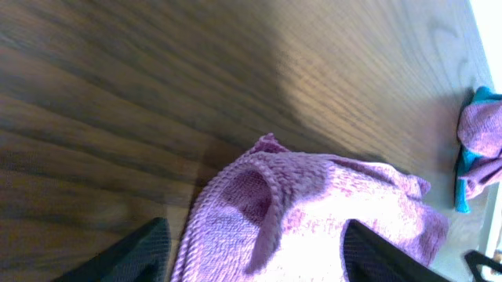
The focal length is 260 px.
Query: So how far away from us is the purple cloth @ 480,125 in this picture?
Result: roughly 36.5 cm
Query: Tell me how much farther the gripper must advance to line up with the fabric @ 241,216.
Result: roughly 2.0 cm
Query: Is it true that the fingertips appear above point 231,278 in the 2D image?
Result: yep
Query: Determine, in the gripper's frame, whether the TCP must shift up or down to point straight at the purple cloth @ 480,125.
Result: down
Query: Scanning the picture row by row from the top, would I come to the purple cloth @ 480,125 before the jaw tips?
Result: yep
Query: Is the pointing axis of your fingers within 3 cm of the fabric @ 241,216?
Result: yep
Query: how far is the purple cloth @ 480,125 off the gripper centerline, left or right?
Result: right: 33.0 cm
